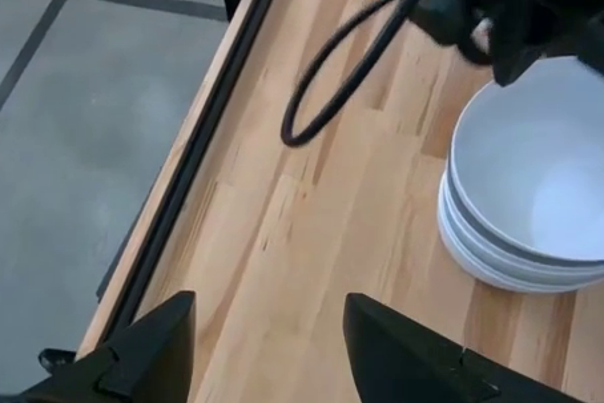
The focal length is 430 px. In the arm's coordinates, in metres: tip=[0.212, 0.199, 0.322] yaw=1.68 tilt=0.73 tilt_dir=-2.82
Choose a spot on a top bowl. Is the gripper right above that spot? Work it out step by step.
Top bowl: at (556, 164)
Spot straight below the gripper: (314, 380)
Error right in the image: about 0.212 m
Error up in the image: about 0.164 m
Image right, in the arm's axes = (cos(yaw), sin(yaw)) = (cos(1.68), sin(1.68)) = (-0.109, 0.994)
Image up, in the arm's axes = (-sin(yaw), cos(yaw)) = (-0.994, -0.109)
Move = error right * image right + error up * image up = 0.212 * (-0.109, 0.994) + 0.164 * (-0.994, -0.109) = (-0.186, 0.193) m
Target = tip + move = (0.212, 0.199) + (-0.186, 0.193) = (0.026, 0.392) m
Length of the move = sqrt((-0.186)^2 + 0.193^2) = 0.268 m
Lined up (within 0.02 m)? 0.268 >= 0.02, so no
